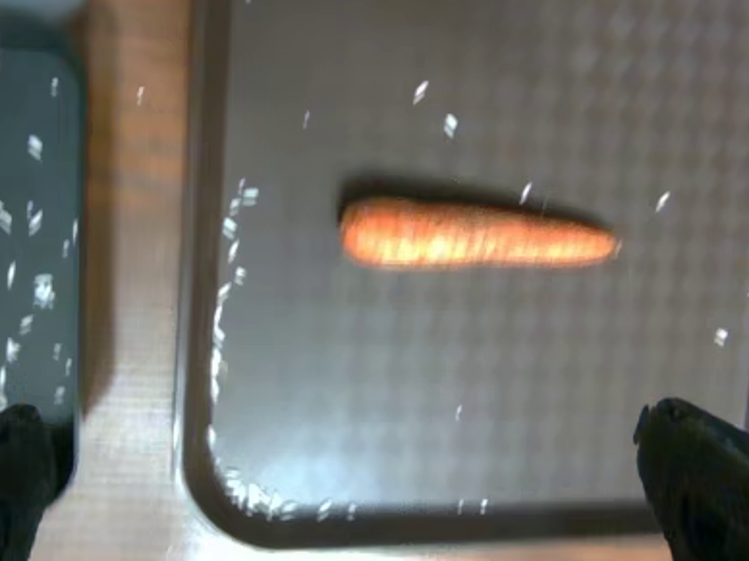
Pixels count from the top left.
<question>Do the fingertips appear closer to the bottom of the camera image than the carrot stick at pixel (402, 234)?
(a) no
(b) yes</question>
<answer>b</answer>
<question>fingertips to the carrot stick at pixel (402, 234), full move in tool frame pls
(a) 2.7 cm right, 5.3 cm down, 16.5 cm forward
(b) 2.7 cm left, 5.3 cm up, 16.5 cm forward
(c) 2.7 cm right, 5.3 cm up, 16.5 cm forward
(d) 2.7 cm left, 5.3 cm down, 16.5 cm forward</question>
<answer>a</answer>
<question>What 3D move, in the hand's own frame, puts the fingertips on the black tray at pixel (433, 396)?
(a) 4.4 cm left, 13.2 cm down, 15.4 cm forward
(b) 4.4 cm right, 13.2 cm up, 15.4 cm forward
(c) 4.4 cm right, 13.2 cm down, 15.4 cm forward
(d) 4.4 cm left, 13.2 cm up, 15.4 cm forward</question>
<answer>c</answer>
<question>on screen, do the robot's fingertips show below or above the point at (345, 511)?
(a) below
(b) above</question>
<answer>b</answer>
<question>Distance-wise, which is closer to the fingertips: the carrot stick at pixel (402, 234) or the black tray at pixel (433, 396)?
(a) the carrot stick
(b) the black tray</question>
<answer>a</answer>
